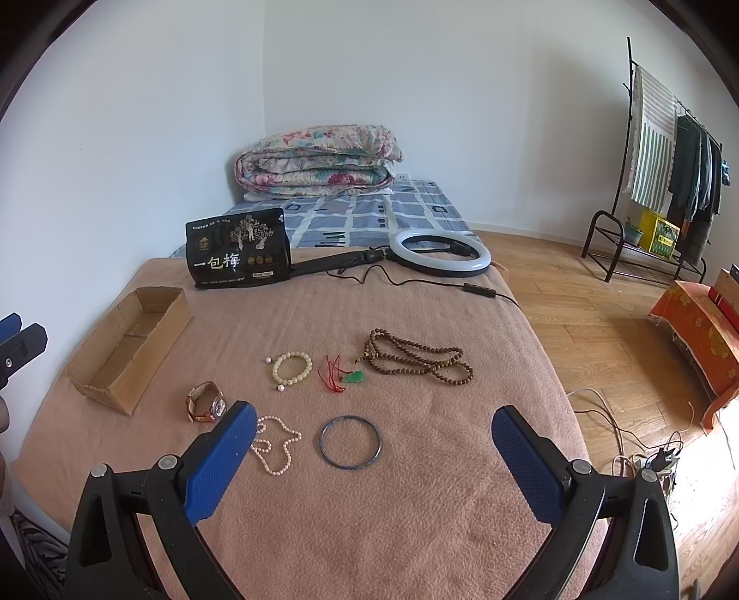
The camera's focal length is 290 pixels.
The surface at x=517, y=217 is at a depth of 64.2 in.
The surface at x=416, y=288 lies at roughly 21.9 in from the camera.
Comparing the surface at x=419, y=463 and the surface at x=267, y=200, the smaller distance from the camera belongs to the surface at x=419, y=463.
In the real scene, the surface at x=144, y=296 and the surface at x=414, y=150 are separated by 60.5 in, point to point.
In this image, the depth of the surface at x=414, y=150 is roughly 56.4 in.
In camera coordinates, the surface at x=144, y=296 has a depth of 18.1 in.
The z-distance from the camera to the surface at x=215, y=405 is 12.2 in.
